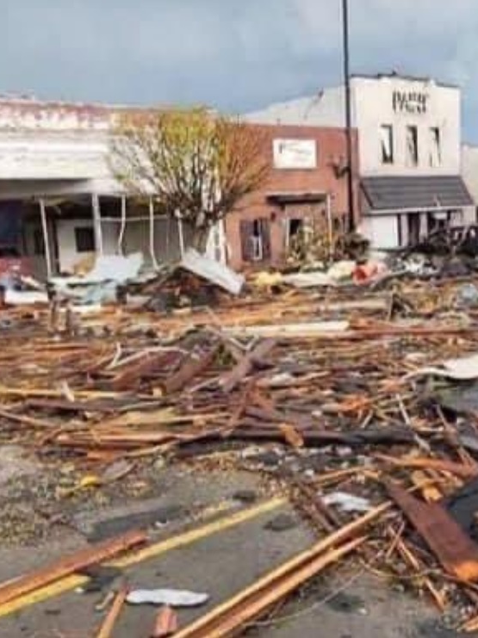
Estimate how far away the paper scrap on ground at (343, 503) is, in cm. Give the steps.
Edge pixels: (324, 495), (369, 509)
True size ≈ 34.7 cm
Apparent size = √((369 - 324)² + (509 - 495)²) = 47 px
Focal length ≈ 960 px
Depth = focal length · true size / apparent size = 960 · 34.7 / 47 = 708.8 cm
